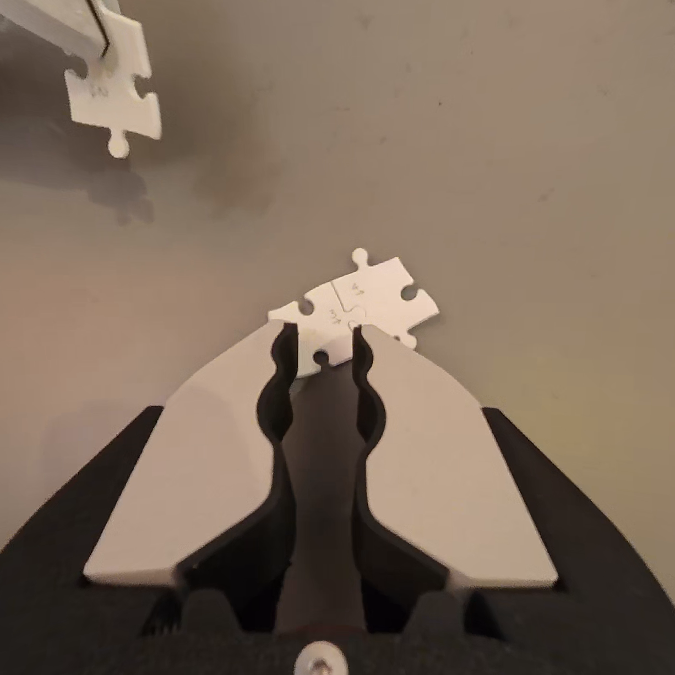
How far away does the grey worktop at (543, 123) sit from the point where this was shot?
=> approximately 6.9 inches
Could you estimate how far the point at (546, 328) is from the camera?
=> approximately 6.1 inches
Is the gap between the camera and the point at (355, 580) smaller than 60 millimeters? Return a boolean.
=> false
